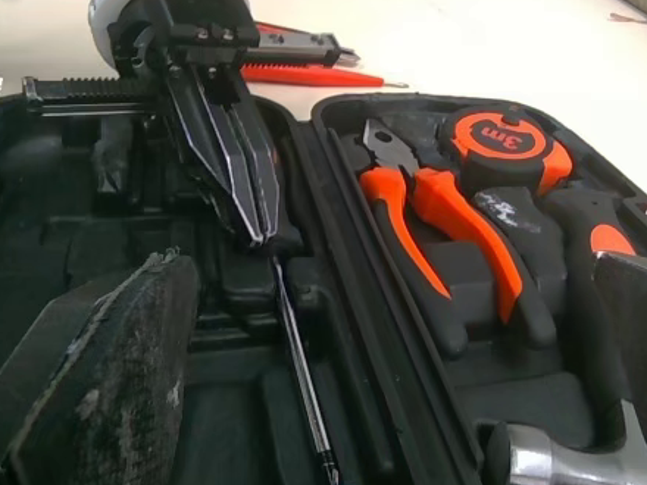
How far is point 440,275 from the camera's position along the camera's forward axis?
21.3cm

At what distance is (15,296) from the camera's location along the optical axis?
0.20 m

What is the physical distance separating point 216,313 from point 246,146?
62 millimetres

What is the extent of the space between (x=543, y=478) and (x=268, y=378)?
0.08m

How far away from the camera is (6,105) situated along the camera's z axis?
261 mm

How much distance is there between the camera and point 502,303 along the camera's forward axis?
21.0 cm

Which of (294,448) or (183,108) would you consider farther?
(183,108)

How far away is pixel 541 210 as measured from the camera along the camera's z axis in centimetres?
25.3

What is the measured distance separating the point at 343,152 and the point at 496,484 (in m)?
0.16

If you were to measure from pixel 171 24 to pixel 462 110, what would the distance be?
0.549 feet

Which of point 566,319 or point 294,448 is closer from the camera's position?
point 294,448

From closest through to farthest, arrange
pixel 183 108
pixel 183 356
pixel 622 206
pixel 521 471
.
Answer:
pixel 183 356
pixel 521 471
pixel 183 108
pixel 622 206

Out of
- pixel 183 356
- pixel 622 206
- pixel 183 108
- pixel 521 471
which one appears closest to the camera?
pixel 183 356

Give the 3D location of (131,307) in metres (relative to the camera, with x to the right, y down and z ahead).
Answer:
(-0.024, 0.008, 0.072)

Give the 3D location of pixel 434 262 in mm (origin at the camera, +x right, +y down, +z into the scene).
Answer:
(42, 7, 218)

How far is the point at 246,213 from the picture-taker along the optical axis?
20.3cm

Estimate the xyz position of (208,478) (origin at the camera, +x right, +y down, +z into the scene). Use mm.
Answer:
(-31, 63, 160)

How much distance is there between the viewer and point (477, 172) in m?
0.27

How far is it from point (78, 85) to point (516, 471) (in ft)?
0.79

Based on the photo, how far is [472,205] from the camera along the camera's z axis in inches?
10.10

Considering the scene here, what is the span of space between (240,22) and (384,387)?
0.474ft

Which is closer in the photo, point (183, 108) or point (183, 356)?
point (183, 356)

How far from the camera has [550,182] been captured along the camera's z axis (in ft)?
0.90
